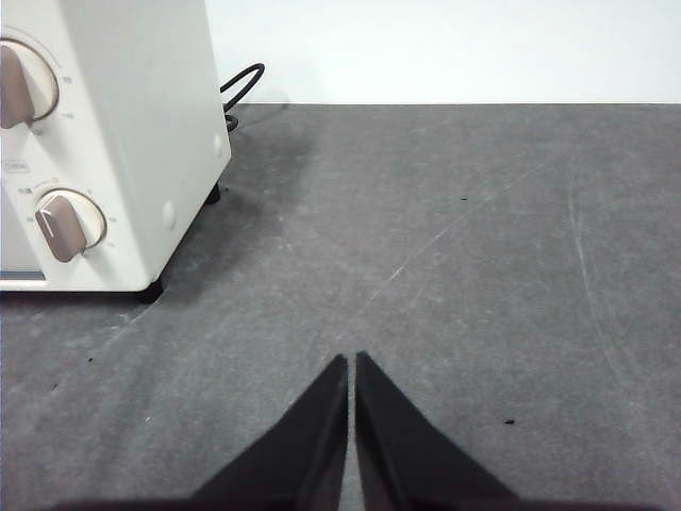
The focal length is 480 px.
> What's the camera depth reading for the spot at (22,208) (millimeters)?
263 mm.
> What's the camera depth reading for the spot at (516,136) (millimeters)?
570 mm.
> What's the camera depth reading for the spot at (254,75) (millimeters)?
626 mm.
